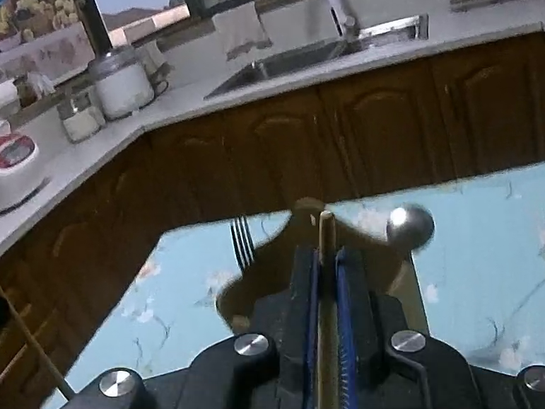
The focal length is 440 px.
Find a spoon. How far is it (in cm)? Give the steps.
Location: (412, 224)
Endpoints: (386, 229), (435, 229)
Size in the image = 435 - 386 = 49 px
Actual size ≈ 3.6 cm
Depth = focal length * actual size / size in the image = 440 * 3.6 / 49 = 32.3 cm
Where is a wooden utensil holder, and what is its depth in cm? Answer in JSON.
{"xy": [306, 219], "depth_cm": 33.3}
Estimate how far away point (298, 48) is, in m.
1.849
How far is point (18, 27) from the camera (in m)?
1.729
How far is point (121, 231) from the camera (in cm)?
138.9
